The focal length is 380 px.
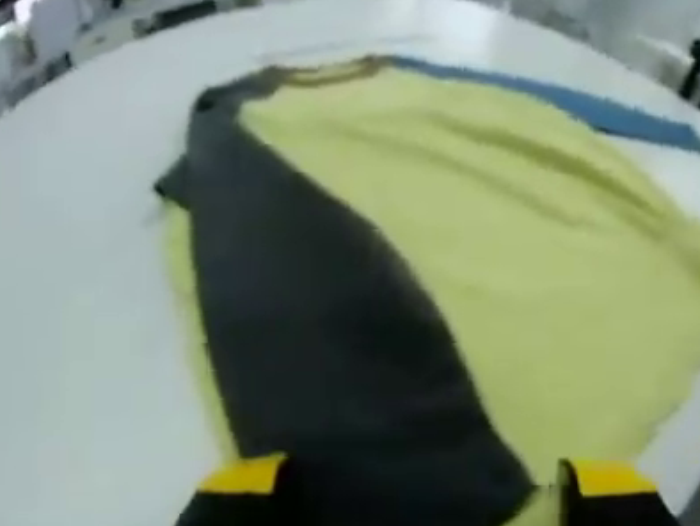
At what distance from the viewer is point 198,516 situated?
0.070 metres

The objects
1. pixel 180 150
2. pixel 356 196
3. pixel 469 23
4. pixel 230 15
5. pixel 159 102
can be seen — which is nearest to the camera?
pixel 356 196

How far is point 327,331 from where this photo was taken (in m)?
0.152

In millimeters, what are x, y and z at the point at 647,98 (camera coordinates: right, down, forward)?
(458, -289, 428)

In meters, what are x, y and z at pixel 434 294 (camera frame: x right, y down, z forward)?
(0.038, 0.014, 0.168)

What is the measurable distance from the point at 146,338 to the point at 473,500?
0.157 m

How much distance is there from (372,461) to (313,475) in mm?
21

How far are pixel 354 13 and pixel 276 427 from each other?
31.17 inches

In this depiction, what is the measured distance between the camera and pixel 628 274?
17.2cm

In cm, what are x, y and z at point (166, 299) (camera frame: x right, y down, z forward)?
(-9.5, 1.6, 17.6)

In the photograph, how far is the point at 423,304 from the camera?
6.39 inches

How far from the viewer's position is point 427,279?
0.174 m

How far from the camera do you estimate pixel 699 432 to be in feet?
0.344

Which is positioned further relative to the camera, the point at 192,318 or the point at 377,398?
the point at 192,318

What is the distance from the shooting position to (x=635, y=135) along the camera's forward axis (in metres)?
0.310

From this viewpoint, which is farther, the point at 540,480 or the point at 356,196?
the point at 356,196

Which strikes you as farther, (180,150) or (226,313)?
(180,150)

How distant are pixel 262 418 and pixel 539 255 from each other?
0.158m

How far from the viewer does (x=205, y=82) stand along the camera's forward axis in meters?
0.394

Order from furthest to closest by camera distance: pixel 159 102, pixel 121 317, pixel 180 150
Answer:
pixel 159 102 → pixel 180 150 → pixel 121 317

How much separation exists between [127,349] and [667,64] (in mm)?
2414

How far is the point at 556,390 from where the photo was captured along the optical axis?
0.430 feet

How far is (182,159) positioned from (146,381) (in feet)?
0.505
